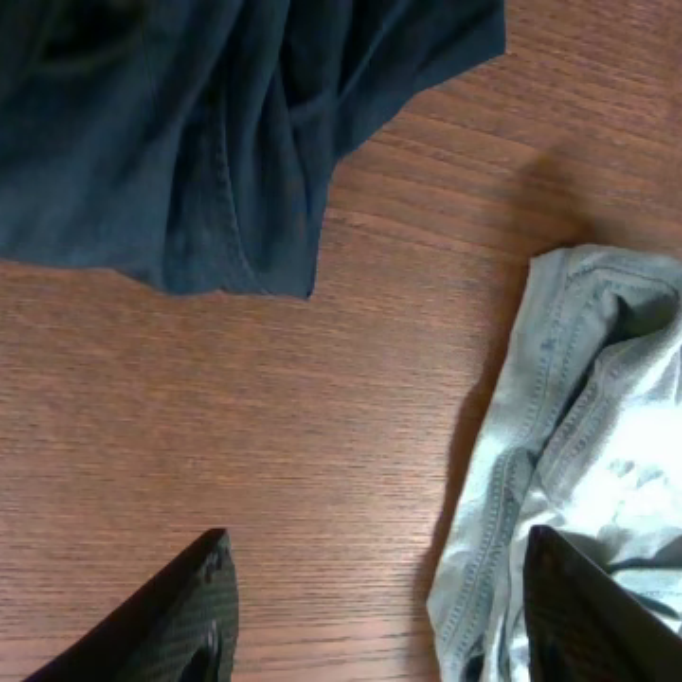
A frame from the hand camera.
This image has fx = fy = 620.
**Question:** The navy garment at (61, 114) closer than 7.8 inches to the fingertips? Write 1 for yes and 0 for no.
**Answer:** 1

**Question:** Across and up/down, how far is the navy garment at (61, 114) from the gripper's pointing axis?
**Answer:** left: 2.3 inches, up: 2.4 inches

